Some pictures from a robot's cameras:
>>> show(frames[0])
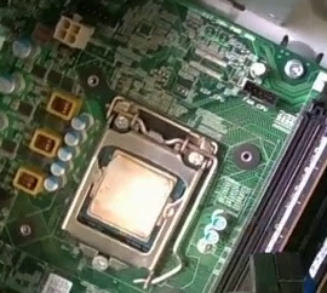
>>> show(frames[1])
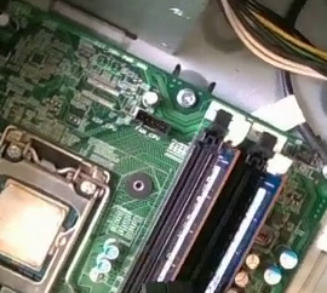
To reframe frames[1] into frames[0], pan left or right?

left

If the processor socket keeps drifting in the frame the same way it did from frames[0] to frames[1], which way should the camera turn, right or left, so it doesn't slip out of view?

left

